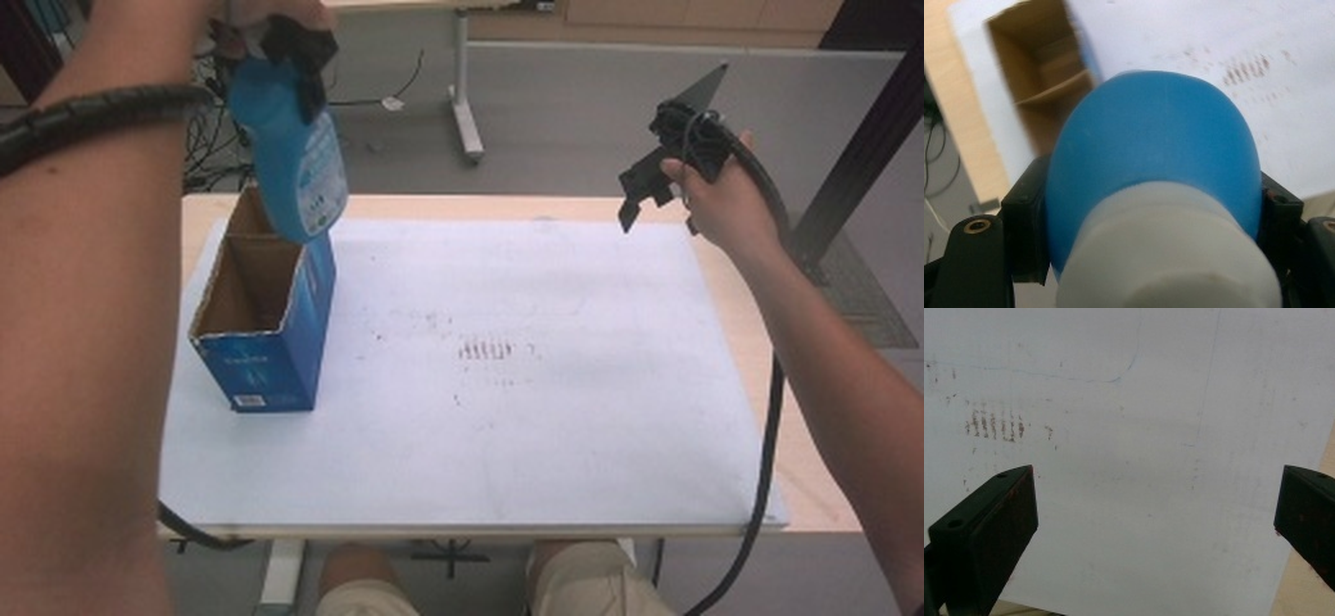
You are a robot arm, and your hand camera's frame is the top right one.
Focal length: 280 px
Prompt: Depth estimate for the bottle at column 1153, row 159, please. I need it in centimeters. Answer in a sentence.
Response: The range from the camera to the bottle at column 1153, row 159 is 6.9 cm.

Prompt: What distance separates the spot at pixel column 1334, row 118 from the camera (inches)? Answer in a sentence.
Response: In this image, the depth of the spot at pixel column 1334, row 118 is roughly 18.8 in.

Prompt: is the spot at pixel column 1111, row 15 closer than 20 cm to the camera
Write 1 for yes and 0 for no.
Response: 0

